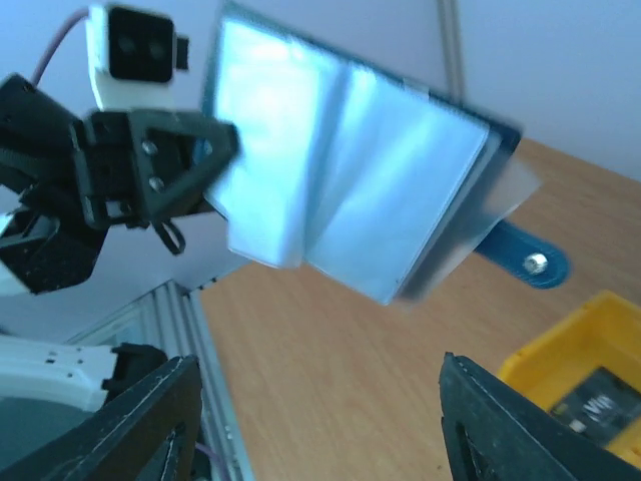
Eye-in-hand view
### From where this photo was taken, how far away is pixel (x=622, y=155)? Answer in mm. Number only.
605

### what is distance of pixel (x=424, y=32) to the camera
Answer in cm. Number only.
75.9

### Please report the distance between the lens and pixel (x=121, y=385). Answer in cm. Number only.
45.1

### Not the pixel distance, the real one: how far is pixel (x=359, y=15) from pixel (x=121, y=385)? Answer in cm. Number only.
68.2

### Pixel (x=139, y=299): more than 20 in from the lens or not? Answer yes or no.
Yes.

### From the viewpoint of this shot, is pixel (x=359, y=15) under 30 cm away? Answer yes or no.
No.

